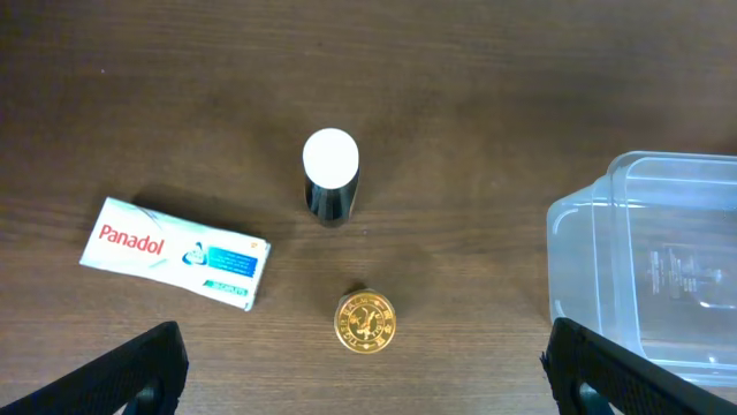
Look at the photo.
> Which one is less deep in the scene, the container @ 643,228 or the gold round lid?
The gold round lid is closest.
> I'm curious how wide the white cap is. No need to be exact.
1 inch, roughly.
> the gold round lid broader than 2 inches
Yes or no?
No.
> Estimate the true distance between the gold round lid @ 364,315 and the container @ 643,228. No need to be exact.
Looks like 10 inches.
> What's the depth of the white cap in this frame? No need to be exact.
The depth is 8 inches.
